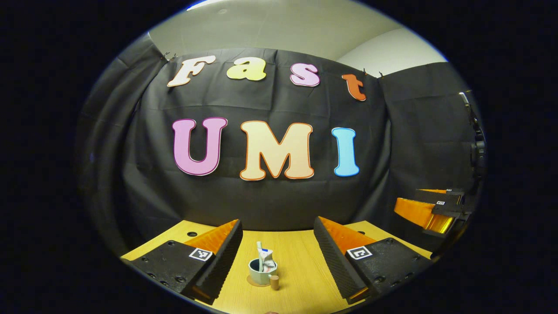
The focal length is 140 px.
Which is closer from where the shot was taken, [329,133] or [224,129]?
[224,129]

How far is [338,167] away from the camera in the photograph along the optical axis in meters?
0.661

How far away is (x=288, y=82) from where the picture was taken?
2.246 feet

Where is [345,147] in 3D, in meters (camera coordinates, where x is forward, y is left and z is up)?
(0.678, -0.347, 0.070)

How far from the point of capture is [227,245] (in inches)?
3.20

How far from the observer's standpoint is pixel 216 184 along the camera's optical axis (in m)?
0.567

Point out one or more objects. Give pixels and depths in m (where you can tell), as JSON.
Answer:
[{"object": "round brown coaster", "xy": [252, 282]}, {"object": "wooden counter", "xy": [301, 261], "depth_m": 0.346}]

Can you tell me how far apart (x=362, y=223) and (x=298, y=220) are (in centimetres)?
35.0

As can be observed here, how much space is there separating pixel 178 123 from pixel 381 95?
4.520ft

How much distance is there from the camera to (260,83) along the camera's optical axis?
25.71 inches

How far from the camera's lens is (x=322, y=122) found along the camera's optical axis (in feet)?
2.232

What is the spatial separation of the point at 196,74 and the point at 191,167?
2.158 ft

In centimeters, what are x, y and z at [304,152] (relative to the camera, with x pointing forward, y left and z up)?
(64.0, -11.9, 3.4)

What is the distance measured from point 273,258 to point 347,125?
803 mm

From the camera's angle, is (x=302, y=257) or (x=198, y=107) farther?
(x=198, y=107)

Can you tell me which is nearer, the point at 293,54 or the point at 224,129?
the point at 224,129

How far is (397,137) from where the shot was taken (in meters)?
0.647

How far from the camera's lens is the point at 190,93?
22.76 inches
